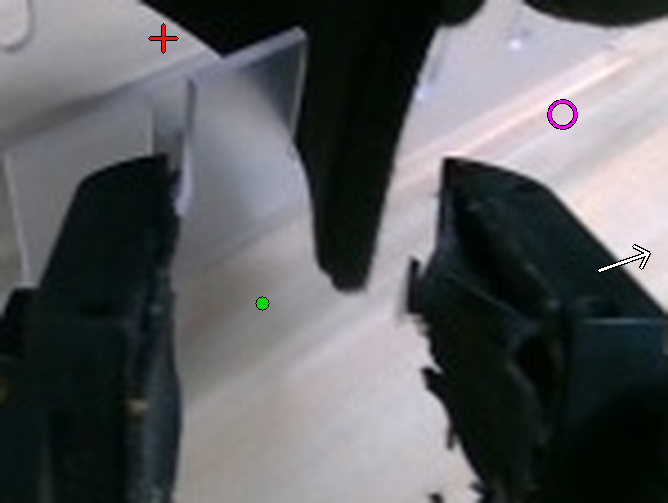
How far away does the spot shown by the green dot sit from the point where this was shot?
23.5 centimeters.
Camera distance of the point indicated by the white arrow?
27.1 centimeters.
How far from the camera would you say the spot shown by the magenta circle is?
30.1 centimeters.
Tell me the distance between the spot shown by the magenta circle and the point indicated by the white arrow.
5.3 centimeters.
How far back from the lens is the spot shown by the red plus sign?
26.1 centimeters.
